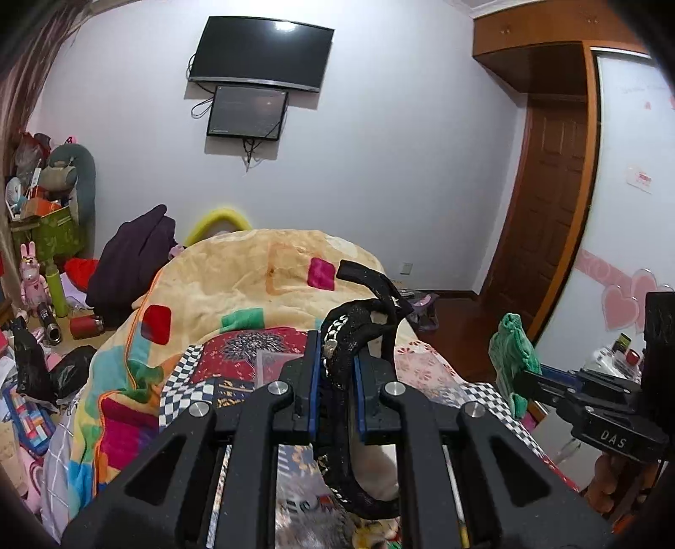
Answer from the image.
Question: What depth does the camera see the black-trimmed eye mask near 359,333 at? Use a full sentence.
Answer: In camera coordinates, the black-trimmed eye mask near 359,333 has a depth of 10.7 centimeters.

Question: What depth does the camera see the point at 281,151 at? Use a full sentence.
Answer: In camera coordinates, the point at 281,151 has a depth of 130.7 centimeters.

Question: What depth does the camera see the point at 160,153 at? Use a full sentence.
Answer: In camera coordinates, the point at 160,153 has a depth of 108.2 centimeters.

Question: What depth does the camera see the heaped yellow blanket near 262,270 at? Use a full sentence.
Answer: In camera coordinates, the heaped yellow blanket near 262,270 has a depth of 67.2 centimeters.

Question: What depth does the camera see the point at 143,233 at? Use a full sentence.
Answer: In camera coordinates, the point at 143,233 has a depth of 64.7 centimeters.

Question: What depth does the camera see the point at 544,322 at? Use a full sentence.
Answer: In camera coordinates, the point at 544,322 has a depth of 99.7 centimeters.

